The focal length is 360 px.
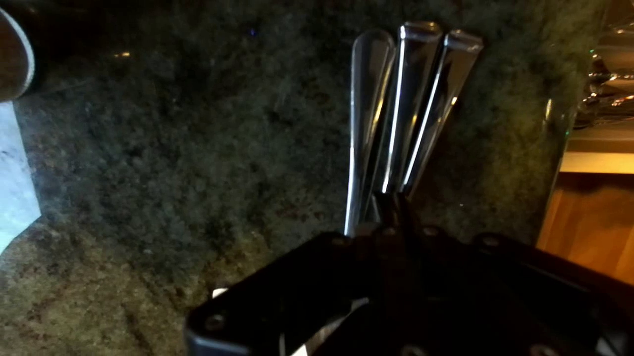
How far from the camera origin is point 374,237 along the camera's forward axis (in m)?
0.125

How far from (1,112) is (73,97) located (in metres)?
0.036

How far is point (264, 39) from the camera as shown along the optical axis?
0.541 ft

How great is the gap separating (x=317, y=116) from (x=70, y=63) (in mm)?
116

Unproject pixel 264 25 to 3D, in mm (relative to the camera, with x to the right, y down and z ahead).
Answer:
(-25, -69, 163)

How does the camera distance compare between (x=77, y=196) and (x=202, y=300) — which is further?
(x=202, y=300)

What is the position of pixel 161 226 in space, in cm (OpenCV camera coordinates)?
(-8.6, 2.5, 19.6)

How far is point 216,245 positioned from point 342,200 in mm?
74

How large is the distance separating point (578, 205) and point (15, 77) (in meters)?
1.636

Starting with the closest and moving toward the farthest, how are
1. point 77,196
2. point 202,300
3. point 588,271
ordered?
point 588,271 < point 77,196 < point 202,300

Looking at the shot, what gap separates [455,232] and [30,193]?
0.746 feet

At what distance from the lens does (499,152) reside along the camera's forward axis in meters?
0.190

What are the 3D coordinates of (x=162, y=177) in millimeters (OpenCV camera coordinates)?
(-81, -1, 187)

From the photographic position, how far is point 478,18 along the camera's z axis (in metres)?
0.165

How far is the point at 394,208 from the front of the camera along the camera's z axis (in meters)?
0.149

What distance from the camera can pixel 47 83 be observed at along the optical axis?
0.554 ft

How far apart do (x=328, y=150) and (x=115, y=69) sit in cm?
10.6

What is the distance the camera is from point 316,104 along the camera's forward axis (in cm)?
17.6

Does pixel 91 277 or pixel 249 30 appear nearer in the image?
pixel 249 30

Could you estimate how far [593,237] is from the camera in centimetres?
141.1

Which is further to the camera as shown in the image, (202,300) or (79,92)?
(202,300)

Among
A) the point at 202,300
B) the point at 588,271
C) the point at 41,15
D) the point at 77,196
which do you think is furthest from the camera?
the point at 202,300

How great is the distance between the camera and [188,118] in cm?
17.6
